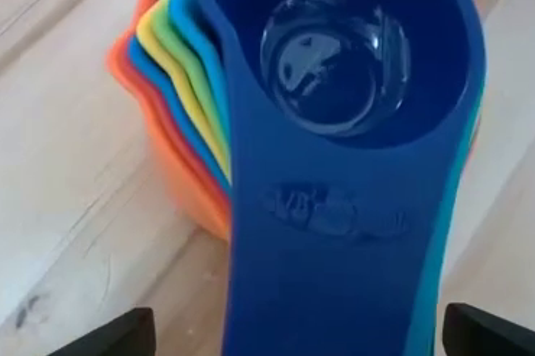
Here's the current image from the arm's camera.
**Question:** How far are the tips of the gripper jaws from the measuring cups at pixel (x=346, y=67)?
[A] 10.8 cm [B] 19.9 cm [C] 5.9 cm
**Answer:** [C] 5.9 cm

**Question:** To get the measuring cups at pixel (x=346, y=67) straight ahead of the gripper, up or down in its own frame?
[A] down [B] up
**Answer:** [B] up

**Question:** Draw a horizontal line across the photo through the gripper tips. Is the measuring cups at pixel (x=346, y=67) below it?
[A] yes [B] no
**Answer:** [B] no

